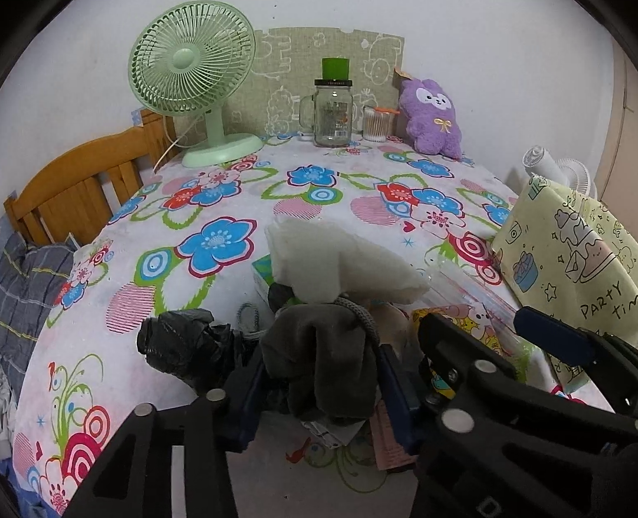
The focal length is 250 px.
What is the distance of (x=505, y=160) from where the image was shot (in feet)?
2.040

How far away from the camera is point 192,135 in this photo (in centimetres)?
52.8

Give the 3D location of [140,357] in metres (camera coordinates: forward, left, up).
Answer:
(0.137, 0.128, -0.066)

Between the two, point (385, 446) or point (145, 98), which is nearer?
point (385, 446)

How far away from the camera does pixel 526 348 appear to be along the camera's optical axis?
0.448 ft

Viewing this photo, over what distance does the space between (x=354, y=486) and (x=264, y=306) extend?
13.0cm

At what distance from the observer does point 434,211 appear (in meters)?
0.280

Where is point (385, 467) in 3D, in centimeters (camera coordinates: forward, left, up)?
(9.0, -3.2, -10.1)

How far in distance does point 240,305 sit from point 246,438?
4.75 inches

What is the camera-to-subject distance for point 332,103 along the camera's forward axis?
406mm

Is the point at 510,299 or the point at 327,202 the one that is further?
the point at 327,202

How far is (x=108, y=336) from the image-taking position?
0.482ft

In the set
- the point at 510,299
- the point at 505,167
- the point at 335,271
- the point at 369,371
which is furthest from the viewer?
the point at 505,167

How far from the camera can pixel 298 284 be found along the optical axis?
0.112m

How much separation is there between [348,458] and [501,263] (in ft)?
0.682

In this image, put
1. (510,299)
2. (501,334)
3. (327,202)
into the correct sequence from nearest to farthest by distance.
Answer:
(501,334), (510,299), (327,202)

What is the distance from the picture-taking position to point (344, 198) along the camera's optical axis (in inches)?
11.58

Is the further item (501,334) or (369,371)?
(501,334)

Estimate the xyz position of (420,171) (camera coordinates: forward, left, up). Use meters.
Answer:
(0.383, -0.168, 0.149)

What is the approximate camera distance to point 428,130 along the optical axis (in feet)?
1.464

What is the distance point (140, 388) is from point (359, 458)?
142mm

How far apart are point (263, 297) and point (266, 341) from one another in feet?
0.279

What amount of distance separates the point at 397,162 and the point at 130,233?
428 millimetres
